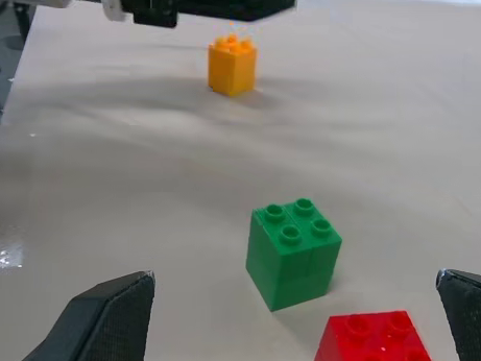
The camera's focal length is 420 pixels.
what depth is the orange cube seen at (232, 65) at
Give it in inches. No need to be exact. 13
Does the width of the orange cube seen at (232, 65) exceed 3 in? no
